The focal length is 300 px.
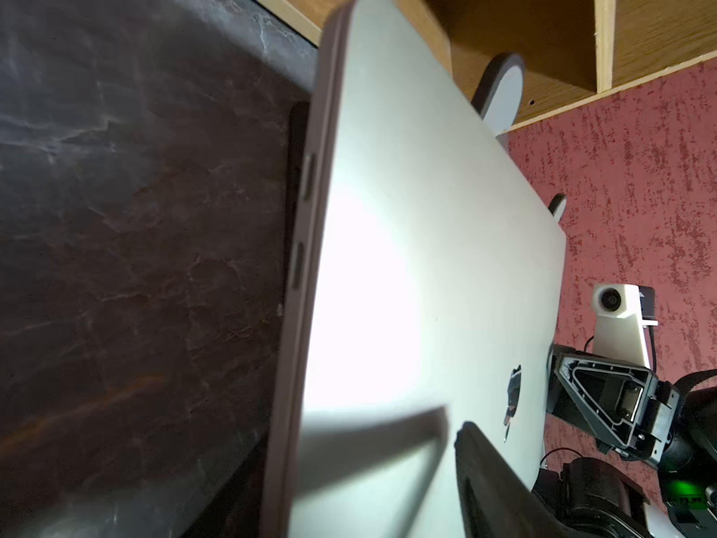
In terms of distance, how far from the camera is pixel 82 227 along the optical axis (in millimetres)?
115

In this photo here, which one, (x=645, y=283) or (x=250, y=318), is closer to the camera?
(x=250, y=318)

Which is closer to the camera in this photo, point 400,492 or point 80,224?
point 400,492

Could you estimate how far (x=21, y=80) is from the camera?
10.6 cm

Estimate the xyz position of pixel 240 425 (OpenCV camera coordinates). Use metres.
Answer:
(-0.057, 0.071, 0.151)

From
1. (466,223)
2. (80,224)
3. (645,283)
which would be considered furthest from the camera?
(645,283)

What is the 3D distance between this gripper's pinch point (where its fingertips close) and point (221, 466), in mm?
89

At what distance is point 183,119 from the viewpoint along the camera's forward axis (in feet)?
0.476

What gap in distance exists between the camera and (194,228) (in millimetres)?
144

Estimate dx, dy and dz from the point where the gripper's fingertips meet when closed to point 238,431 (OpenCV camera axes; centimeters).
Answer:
(-6.3, 2.4, 5.4)

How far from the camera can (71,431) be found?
0.107m

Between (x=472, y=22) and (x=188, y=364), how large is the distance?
440mm

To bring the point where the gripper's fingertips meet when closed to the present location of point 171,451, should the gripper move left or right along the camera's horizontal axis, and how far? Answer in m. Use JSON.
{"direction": "left", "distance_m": 0.081}

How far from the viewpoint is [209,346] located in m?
0.143

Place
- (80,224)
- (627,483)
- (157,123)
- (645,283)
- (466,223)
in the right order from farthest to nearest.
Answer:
1. (645,283)
2. (627,483)
3. (157,123)
4. (80,224)
5. (466,223)

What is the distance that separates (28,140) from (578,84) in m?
0.406

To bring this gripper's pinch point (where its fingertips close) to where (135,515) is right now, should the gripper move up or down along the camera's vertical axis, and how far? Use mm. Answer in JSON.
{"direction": "down", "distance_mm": 37}

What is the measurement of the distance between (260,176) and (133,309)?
3.44 inches

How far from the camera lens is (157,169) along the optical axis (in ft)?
0.442

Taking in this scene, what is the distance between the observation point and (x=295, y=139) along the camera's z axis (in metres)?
0.193

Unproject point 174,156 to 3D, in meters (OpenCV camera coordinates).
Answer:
(-0.083, -0.048, 0.140)

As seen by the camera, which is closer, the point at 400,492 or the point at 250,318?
the point at 400,492

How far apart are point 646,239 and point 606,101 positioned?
11.55 inches

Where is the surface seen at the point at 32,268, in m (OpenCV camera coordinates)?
(-0.106, 0.000, 0.104)

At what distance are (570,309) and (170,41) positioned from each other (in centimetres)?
78.4

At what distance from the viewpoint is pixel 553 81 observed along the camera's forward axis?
0.307m

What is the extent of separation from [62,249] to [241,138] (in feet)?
0.299
